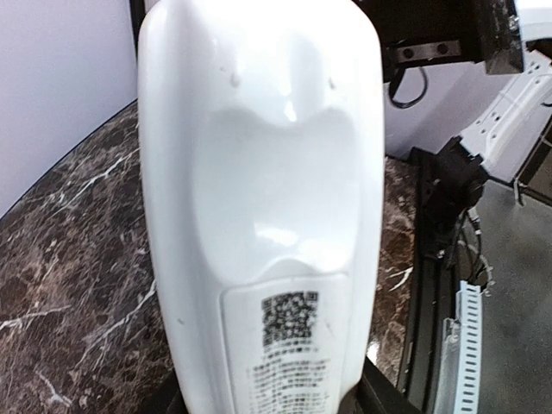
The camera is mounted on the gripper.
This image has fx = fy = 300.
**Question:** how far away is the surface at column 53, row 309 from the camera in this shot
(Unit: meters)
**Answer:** 0.316 meters

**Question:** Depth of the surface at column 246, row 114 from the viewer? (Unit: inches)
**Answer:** 1.7 inches

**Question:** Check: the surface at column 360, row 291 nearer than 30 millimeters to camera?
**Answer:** no

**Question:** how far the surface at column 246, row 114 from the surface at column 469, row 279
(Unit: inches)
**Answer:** 19.2 inches

